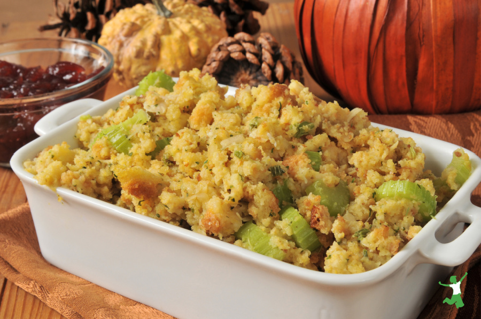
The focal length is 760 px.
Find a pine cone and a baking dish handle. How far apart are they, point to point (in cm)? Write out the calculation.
Pine cone: pixel (252, 61), depth ≈ 51.7 cm
Baking dish handle: pixel (64, 114), depth ≈ 41.9 cm
Difference across the image ≈ 11.3 cm
Depth difference = 51.7 − 41.9 = 9.8 cm
Distance = √(difference across the image² + depth difference²) = √(11.3² + 9.8²) = 15.0 cm
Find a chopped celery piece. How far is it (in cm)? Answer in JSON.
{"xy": [409, 194], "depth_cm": 32.7}
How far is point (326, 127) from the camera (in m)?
0.362
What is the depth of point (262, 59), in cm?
52.4
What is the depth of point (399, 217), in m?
0.327
